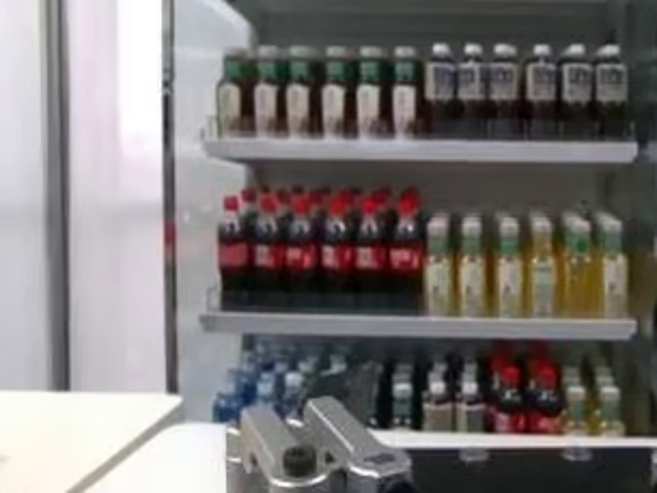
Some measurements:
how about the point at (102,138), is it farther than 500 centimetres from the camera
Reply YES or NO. NO
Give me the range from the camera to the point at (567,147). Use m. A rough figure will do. 1.32 metres
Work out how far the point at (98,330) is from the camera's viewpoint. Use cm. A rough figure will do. 227 centimetres
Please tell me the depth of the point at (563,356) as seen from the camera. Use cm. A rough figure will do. 155 centimetres
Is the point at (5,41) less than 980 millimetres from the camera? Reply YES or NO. NO
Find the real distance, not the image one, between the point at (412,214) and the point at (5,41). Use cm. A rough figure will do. 136 centimetres
